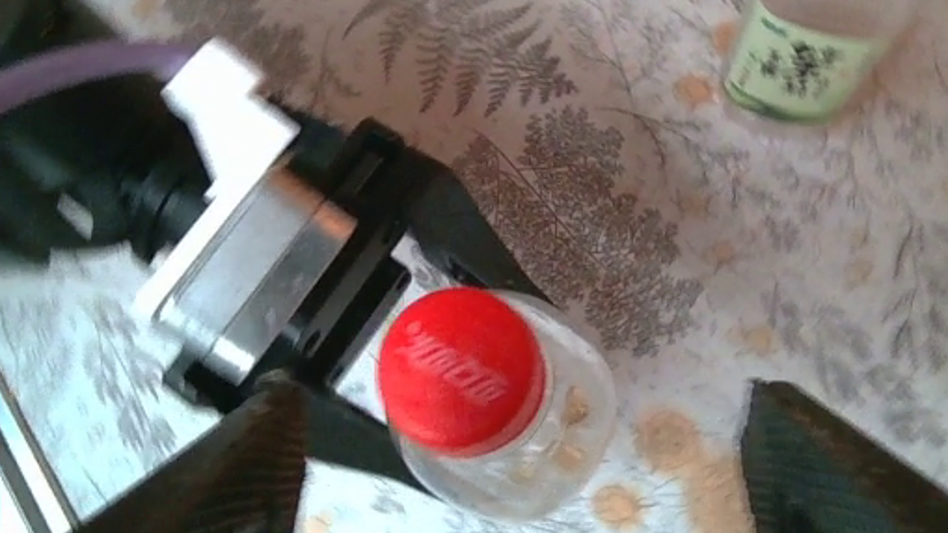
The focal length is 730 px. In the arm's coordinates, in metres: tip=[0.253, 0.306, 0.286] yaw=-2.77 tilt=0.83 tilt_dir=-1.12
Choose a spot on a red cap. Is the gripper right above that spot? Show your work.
Red cap: at (460, 369)
Where the gripper would land: (544, 428)
Error right in the image ≈ -0.014 m
Error up in the image ≈ 0.010 m
Image right, in the arm's axes = (cos(yaw), sin(yaw)) = (cos(-2.77), sin(-2.77)) = (-0.932, -0.363)
Image up, in the arm's axes = (-sin(yaw), cos(yaw)) = (0.363, -0.932)
Move = error right * image right + error up * image up = -0.014 * (-0.932, -0.363) + 0.010 * (0.363, -0.932) = (0.017, -0.004) m
New position = tip + move = (0.253, 0.306) + (0.017, -0.004) = (0.270, 0.302) m
Distance to move = sqrt(0.017^2 + (-0.004)^2) = 0.017 m
Lined up (within 0.02 m)? 0.017 < 0.02, so yes
